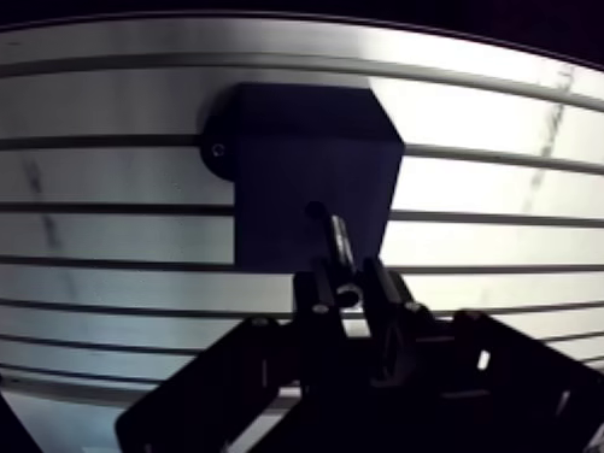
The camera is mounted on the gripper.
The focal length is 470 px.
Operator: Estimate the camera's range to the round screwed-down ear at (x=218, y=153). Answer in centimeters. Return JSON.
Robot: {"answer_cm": 25.5}
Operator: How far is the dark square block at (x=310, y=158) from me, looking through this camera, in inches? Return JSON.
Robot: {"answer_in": 7.8}
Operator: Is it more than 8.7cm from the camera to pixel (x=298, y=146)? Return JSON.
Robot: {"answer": true}
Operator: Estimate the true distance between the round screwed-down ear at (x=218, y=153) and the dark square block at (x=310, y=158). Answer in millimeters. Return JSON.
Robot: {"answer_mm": 76}
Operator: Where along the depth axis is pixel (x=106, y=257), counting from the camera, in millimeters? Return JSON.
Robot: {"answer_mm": 310}
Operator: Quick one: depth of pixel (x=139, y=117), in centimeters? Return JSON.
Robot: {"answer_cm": 25.1}
